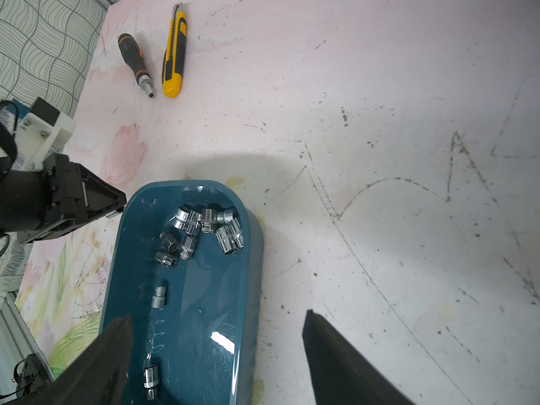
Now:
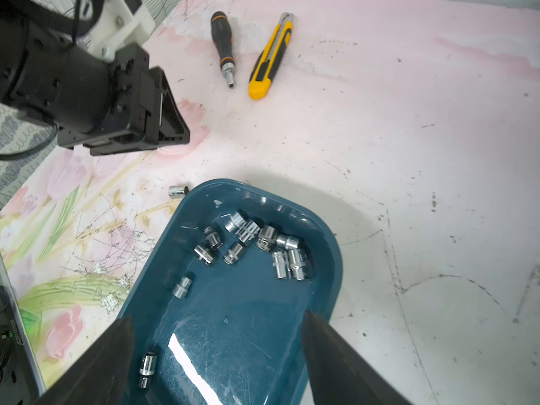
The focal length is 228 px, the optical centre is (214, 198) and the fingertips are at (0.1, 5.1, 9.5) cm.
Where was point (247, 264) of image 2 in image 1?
[201, 252]
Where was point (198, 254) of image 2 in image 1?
[159, 261]
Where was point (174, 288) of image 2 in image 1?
[152, 301]
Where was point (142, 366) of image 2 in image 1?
[145, 381]
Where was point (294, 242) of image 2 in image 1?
[229, 214]
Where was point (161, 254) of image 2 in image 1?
[120, 273]
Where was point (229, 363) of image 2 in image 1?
[210, 349]
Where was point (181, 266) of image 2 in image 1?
[152, 277]
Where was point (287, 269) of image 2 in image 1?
[231, 241]
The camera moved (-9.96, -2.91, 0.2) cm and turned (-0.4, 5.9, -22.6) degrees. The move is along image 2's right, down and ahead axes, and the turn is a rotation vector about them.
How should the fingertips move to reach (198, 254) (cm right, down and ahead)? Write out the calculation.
Same point in image 1: (159, 261)
Lens distortion: small
Corrected for the turn = (159, 261) rotated by (0.4, -5.9, 22.6) degrees = (113, 230)
Parallax in x = 113 - 198 = -85 px
Pixels from centre = 113 - 214 = -101 px
Depth = (focal length × move right - pixels from centre × move ahead) / parallax = (228 × (-9.96) - (-101) × 0.2) / (-85) = (-2270.88 - (-20.2)) / (-85) = -2250.68 / (-85) = 26.5 cm
Right of the camera ≈ -1.8 cm
Down from the camera ≈ 6.1 cm
From the fingertips = (right, down, depth) - fingertips = (-1.8, 6.1, 26.5) - (0.1, 5.1, 9.5) = (-1.9, 1.0, 17.0) cm
Between the fingers? no
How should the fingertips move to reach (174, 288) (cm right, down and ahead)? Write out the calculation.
Same point in image 1: (152, 301)
Lens distortion: small
Corrected for the turn = (152, 301) rotated by (0.4, -5.9, 22.6) degrees = (90, 266)
Parallax in x = 90 - 174 = -84 px
Pixels from centre = 90 - 214 = -124 px
Depth = (focal length × move right - pixels from centre × move ahead) / parallax = (228 × (-9.96) - (-124) × 0.2) / (-84) = (-2270.88 - (-24.8)) / (-84) = -2246.08 / (-84) = 26.7 cm
Right of the camera ≈ -4.7 cm
Down from the camera ≈ 9.9 cm
From the fingertips = (right, down, depth) - fingertips = (-4.7, 9.9, 26.7) - (0.1, 5.1, 9.5) = (-4.8, 4.8, 17.2) cm
Between the fingers? no
